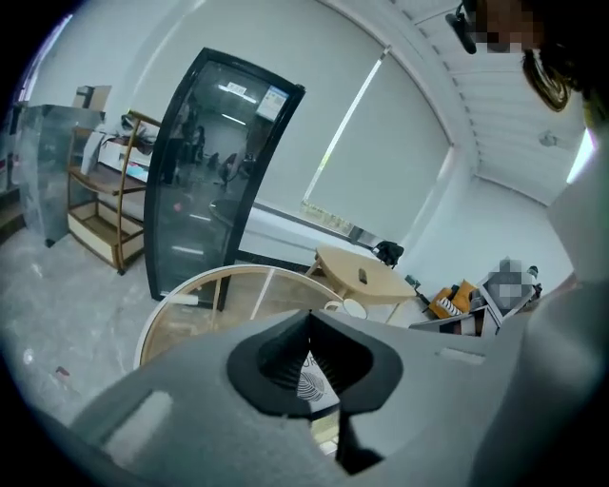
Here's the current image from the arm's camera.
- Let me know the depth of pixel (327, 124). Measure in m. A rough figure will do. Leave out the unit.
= 0.99
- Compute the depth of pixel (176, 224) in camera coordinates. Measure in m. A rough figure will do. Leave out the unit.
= 0.41
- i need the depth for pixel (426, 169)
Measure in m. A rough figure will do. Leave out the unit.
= 1.52
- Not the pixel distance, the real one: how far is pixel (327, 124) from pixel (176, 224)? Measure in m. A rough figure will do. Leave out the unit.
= 1.25
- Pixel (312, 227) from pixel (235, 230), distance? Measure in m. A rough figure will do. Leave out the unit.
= 1.06
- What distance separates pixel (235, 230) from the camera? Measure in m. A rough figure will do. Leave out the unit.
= 0.51
